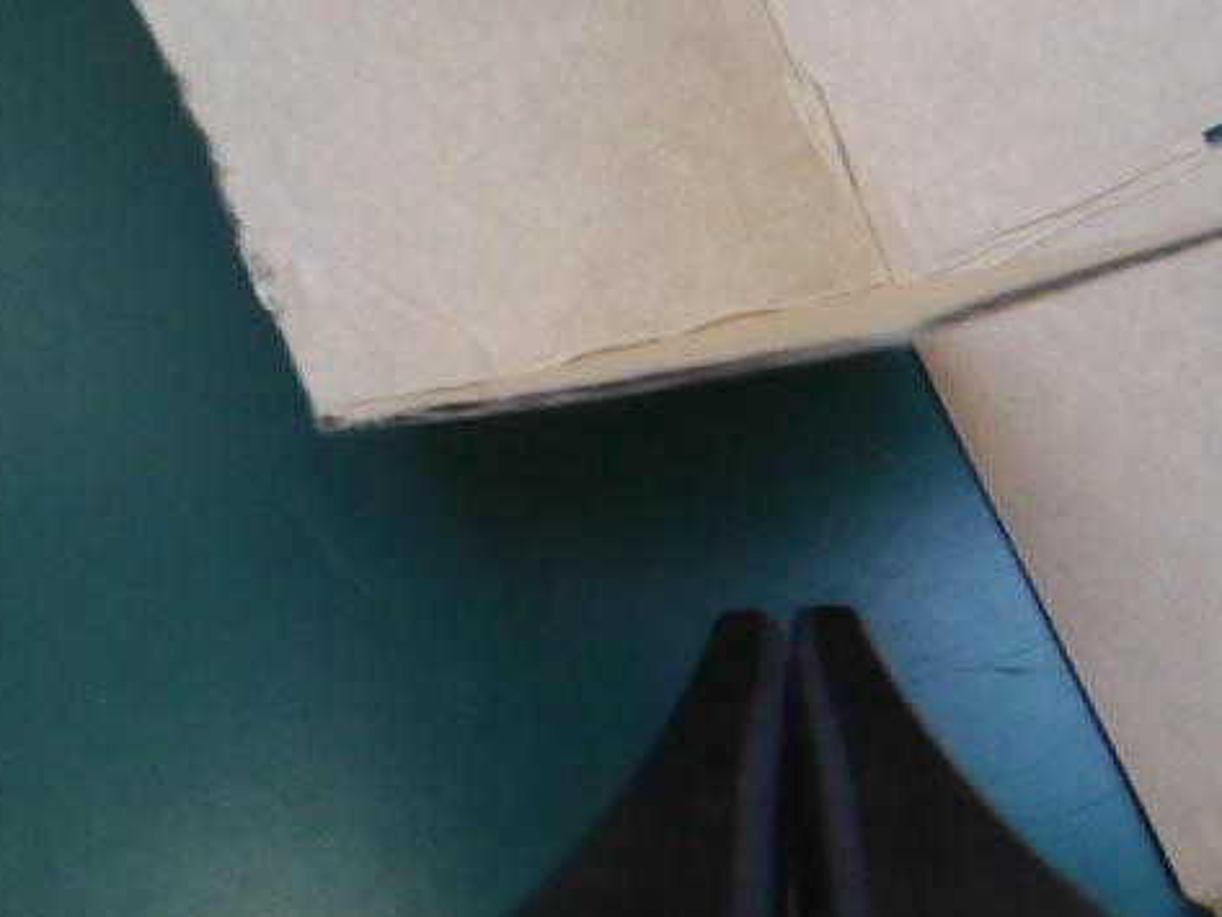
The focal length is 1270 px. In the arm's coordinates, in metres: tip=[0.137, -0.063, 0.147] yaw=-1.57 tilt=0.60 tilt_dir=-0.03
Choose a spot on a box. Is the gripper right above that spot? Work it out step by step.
Box: at (608, 73)
Going straight down, the gripper lands at: (780, 694)
Gap right in the picture: about -0.026 m
Gap up in the picture: about 0.100 m
Picture right, in the arm's axes = (cos(yaw), sin(yaw)) = (cos(-1.57), sin(-1.57)) = (0.001, -1.000)
Picture up, in the arm's axes = (-sin(yaw), cos(yaw)) = (1.000, 0.001)
Move = gap right * picture right + gap up * picture up = -0.026 * (0.001, -1.000) + 0.100 * (1.000, 0.001) = (0.100, 0.026) m
Goal = tip + move = (0.137, -0.063) + (0.100, 0.026) = (0.237, -0.037) m
Length of the move = sqrt(0.100^2 + 0.026^2) = 0.103 m
Lined up (within 0.02 m)? 0.103 >= 0.02, so no
